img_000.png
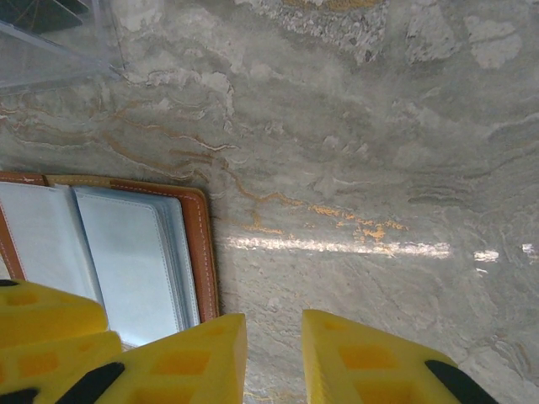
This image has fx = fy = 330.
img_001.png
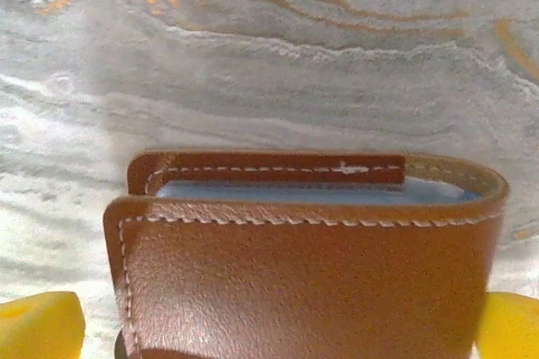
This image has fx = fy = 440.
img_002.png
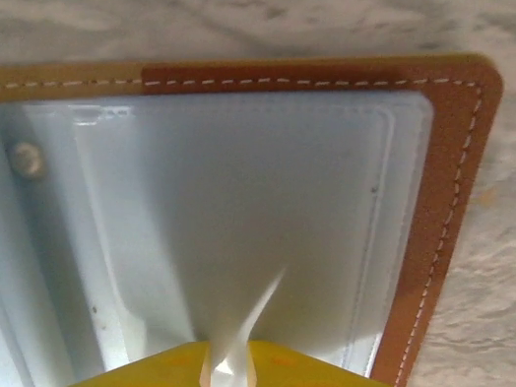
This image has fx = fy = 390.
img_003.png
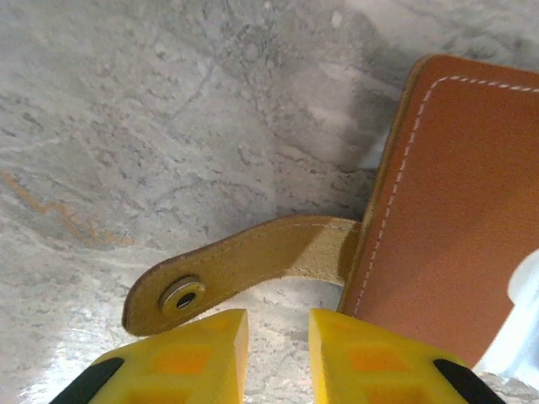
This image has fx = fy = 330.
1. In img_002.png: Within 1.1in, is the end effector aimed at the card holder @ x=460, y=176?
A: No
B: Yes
A
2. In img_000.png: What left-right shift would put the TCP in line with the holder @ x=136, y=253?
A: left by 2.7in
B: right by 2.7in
A
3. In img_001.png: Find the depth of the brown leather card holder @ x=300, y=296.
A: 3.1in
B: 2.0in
A
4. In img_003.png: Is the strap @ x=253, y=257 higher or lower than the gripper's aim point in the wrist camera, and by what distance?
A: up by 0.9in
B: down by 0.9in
A
